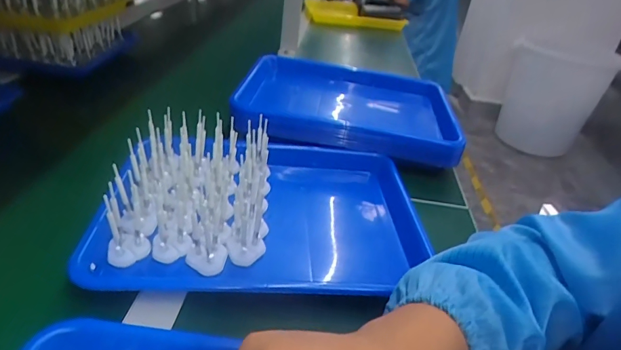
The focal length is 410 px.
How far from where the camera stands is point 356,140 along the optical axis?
1.811 ft

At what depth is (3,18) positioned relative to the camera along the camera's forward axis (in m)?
0.65

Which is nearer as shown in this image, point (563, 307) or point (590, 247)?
point (563, 307)

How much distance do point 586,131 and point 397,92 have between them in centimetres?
212.1

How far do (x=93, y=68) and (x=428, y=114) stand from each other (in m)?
0.62

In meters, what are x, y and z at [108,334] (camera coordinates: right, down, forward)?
(-0.147, 0.116, 0.295)

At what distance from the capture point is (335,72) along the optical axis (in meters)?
0.74

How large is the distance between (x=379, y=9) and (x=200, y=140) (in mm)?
1283

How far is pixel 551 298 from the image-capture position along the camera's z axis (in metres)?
0.28

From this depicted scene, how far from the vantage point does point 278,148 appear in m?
0.55

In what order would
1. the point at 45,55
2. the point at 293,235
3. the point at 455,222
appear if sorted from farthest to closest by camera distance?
1. the point at 45,55
2. the point at 455,222
3. the point at 293,235

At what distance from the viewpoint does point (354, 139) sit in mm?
552

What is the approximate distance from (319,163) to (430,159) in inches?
6.06

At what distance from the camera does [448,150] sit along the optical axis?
0.55 metres

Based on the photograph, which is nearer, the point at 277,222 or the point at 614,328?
the point at 614,328

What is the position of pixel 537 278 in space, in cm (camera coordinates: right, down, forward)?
(16.1, 7.3, 28.9)

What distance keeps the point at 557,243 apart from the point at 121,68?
0.82 meters

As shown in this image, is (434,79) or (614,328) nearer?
(614,328)

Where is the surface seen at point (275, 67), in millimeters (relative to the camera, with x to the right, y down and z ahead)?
(-60, -184, 698)

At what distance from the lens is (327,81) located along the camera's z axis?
2.384 ft

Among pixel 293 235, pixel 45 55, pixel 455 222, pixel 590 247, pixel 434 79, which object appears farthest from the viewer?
pixel 434 79

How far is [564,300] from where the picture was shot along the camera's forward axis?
282 mm

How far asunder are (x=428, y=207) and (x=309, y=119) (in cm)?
19.9
